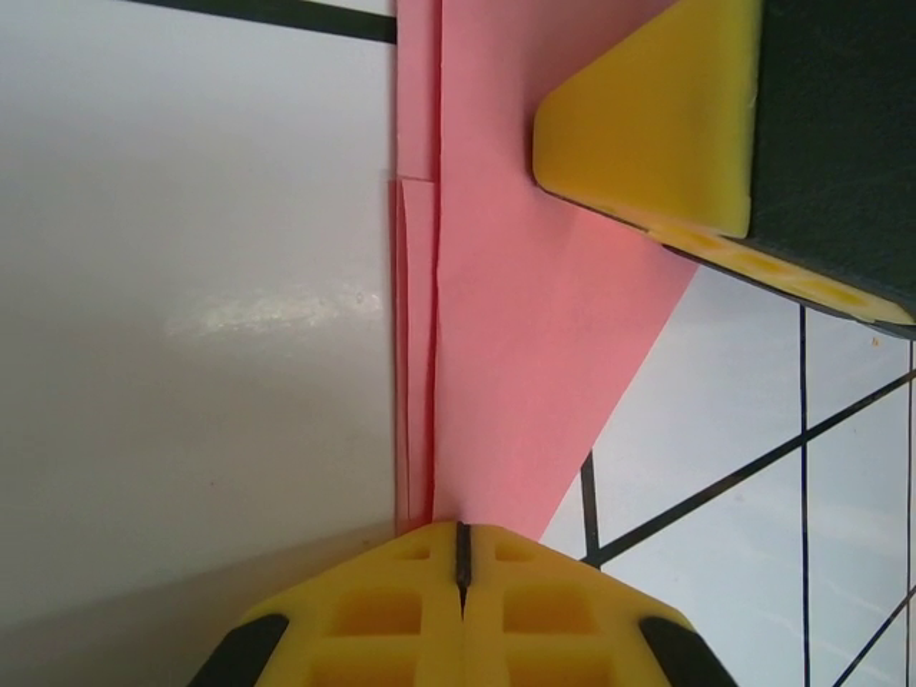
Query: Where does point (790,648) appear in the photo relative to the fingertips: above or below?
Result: below
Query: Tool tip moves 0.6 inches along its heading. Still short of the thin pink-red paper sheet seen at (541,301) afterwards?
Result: yes
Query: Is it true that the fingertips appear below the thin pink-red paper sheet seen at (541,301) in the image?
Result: yes
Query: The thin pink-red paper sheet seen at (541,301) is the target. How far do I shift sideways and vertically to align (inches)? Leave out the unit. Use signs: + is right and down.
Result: 0.6, -1.3
